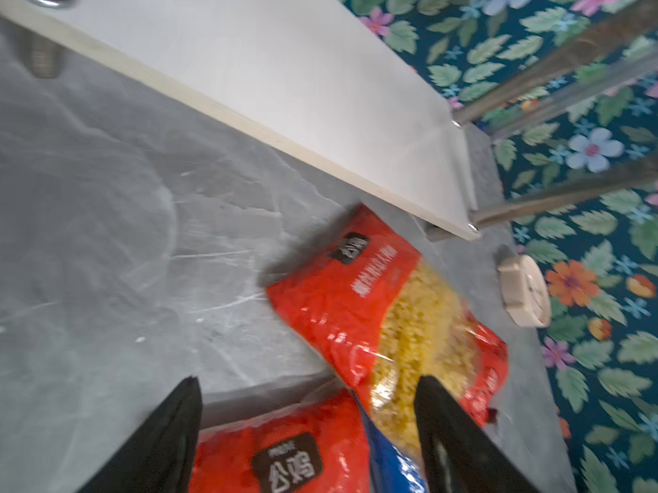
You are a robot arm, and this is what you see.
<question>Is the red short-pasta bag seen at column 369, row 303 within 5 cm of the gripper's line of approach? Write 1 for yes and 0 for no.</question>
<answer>0</answer>
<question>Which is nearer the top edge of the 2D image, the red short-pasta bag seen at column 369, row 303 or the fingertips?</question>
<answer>the red short-pasta bag seen at column 369, row 303</answer>
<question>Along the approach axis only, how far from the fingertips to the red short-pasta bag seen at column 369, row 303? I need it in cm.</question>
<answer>13.8 cm</answer>
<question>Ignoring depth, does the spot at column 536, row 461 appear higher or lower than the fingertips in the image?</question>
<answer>lower</answer>
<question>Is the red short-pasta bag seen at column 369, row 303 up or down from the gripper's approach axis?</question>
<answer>down</answer>
